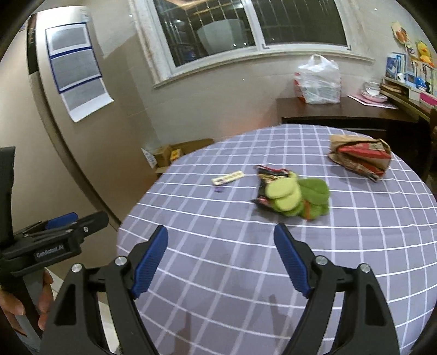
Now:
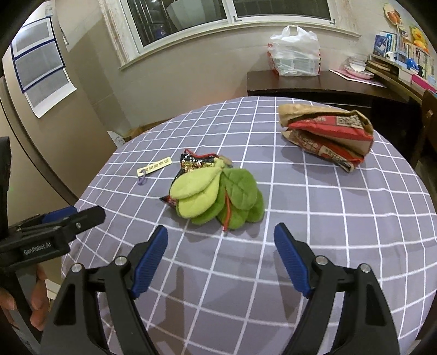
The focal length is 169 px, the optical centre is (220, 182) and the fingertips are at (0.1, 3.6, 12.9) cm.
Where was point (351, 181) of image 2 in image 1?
[377, 188]
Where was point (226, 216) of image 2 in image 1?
[307, 211]
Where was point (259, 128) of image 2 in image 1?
[309, 151]
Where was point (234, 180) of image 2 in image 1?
[310, 186]
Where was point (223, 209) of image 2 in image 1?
[303, 206]
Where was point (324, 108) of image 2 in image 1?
[360, 137]
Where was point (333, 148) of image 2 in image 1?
[365, 165]
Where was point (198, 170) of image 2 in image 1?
[282, 179]
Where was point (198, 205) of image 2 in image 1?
[291, 202]
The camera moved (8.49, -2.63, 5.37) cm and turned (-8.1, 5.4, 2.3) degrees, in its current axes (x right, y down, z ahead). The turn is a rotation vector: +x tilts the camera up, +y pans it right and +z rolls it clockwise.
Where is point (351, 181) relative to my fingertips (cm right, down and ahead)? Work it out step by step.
Same point in image 1: (377, 188)
Lens distortion: large, but it mostly cancels out here
Without the rotation = (377, 188) rotated by (8.1, -5.4, -2.3) degrees = (350, 159)
Parallax in y = 159 - 181 = -22 px
Pixels from centre = 159 - 182 = -23 px
Depth = (focal length × move down - pixels from centre × move ahead) / parallax = (169 × (-2.63) - (-23) × 5.37) / (-22) = (-444.47 - (-123.51)) / (-22) = -320.96 / (-22) = 14.6 cm
Right of the camera ≈ 14.5 cm
Down from the camera ≈ -0.1 cm
Offset = (right, down, depth) - fingertips = (14.5, -0.1, 14.6) - (0.1, 3.6, 12.9) = (14.4, -3.7, 1.7) cm
Between the fingers? no
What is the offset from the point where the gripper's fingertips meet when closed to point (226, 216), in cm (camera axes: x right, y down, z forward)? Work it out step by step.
Same point in image 1: (307, 211)
Lens distortion: too large to triangulate
Estimated depth ≈ 14.9 cm
Right of the camera = (x - centre x) × depth / focal length = (226 - 220) × 14.9 / 169 = 0.5 cm
Down from the camera = (y - centre y) × depth / focal length = (216 - 182) × 14.9 / 169 = 3.0 cm
Offset = (right, down, depth) - fingertips = (0.5, 3.0, 14.9) - (0.1, 3.6, 12.9) = (0.4, -0.6, 2.0) cm
Between the fingers? no
